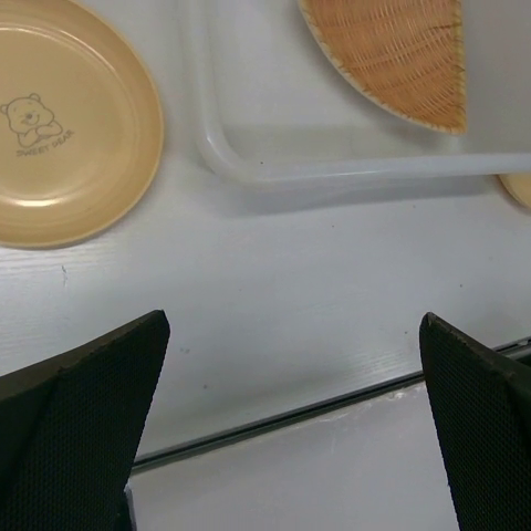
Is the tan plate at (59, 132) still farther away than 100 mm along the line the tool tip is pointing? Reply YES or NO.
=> YES
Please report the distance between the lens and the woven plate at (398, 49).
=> 473 mm
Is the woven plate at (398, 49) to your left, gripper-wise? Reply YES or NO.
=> NO
